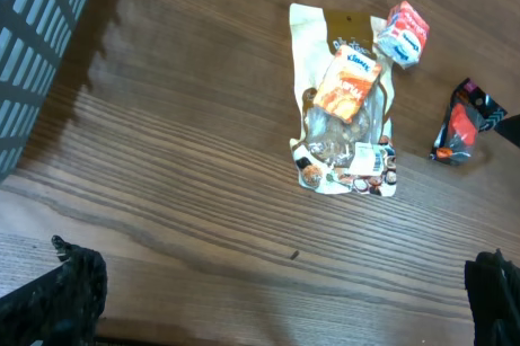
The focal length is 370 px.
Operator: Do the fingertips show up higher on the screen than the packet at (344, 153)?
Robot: No
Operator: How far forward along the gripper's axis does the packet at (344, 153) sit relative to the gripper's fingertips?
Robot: Approximately 31.4 centimetres
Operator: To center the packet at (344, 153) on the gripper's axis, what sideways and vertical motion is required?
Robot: 6.6 centimetres right / 12.9 centimetres down
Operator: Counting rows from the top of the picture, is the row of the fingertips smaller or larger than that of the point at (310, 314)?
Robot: Smaller
